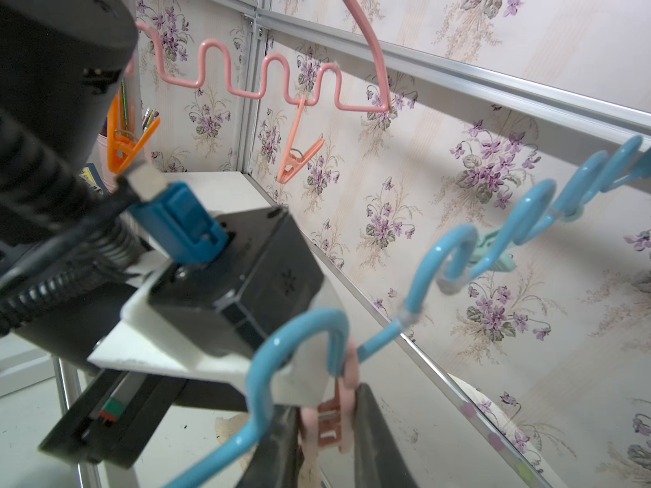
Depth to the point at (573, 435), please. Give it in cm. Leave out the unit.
38.7
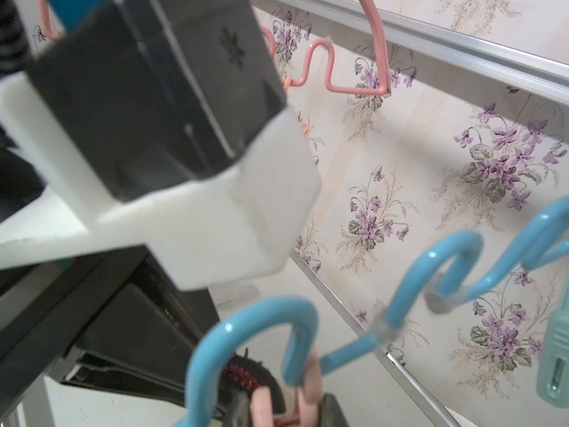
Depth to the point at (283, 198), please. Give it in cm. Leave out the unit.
6.6
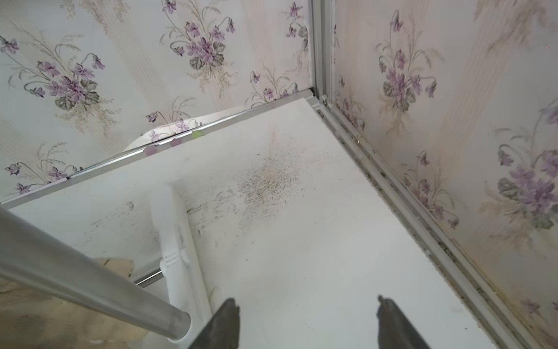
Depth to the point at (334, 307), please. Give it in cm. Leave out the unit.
30.6
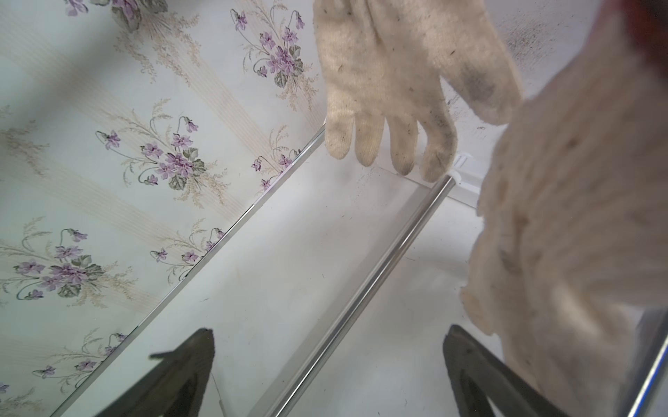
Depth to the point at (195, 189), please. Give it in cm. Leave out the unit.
39.2
